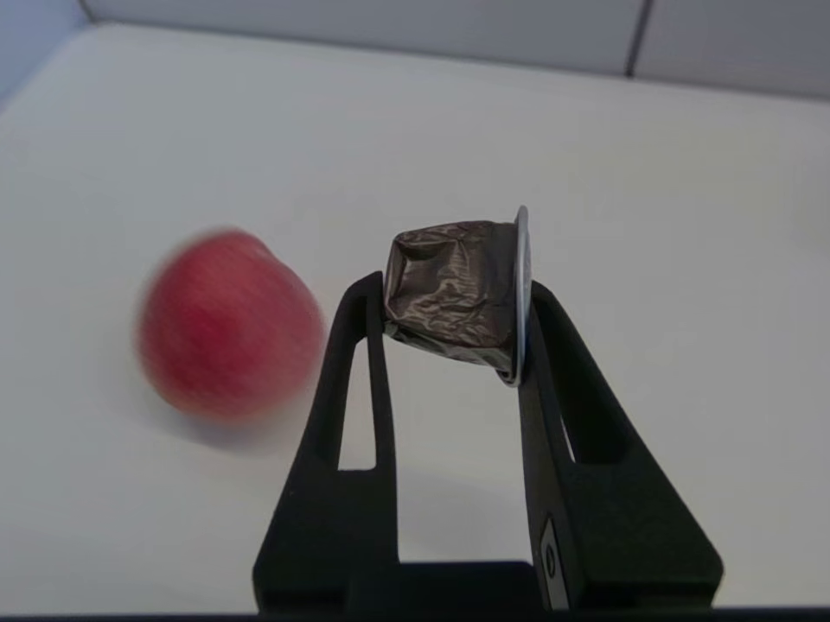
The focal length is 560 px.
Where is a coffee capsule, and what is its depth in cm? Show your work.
Pixel: (455, 293)
Edge pixels: (384, 296), (530, 296)
Size in the image = 530 − 384 = 146 px
Actual size ≈ 2.9 cm
Distance from the camera = focal length × actual size / size in the image = 560 × 2.9 / 146 = 11.1 cm
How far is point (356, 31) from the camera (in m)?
0.376
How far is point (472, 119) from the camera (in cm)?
34.4
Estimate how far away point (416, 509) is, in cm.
22.3
